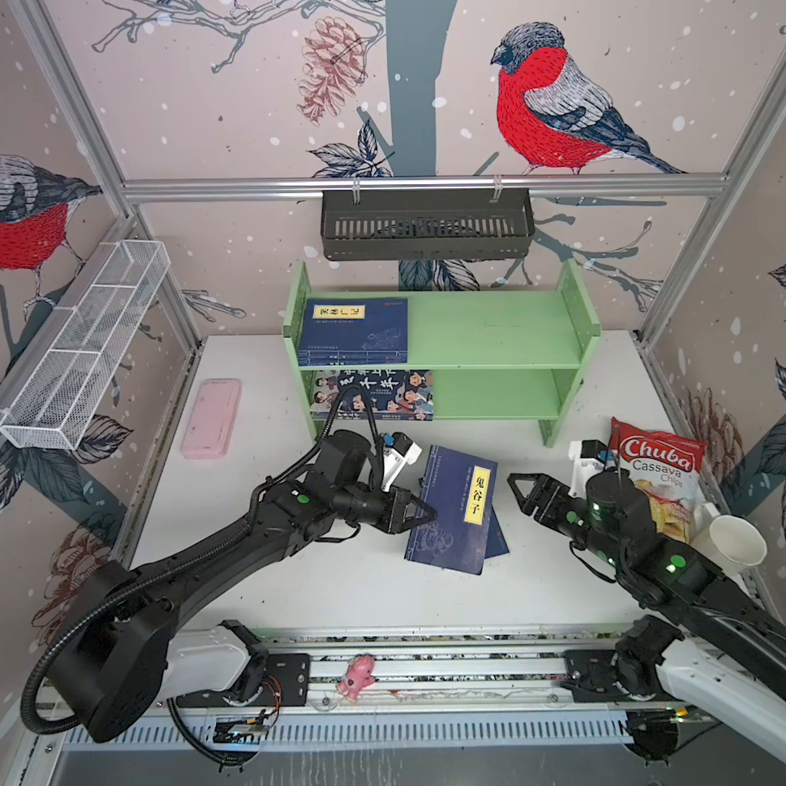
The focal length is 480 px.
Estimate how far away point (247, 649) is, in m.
0.638
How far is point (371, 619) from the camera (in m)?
0.816
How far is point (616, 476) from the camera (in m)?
0.606
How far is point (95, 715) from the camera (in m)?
0.404
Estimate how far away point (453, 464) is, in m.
0.773
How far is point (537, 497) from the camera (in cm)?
69.0
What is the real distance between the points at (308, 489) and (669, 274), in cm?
98.1
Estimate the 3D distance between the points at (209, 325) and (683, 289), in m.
1.169
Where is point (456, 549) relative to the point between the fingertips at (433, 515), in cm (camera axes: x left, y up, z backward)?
-3.6, -5.2, 1.1
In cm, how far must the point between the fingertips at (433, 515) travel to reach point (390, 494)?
10.6
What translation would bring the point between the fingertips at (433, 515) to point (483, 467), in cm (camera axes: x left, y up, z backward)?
-8.7, 7.0, -3.7
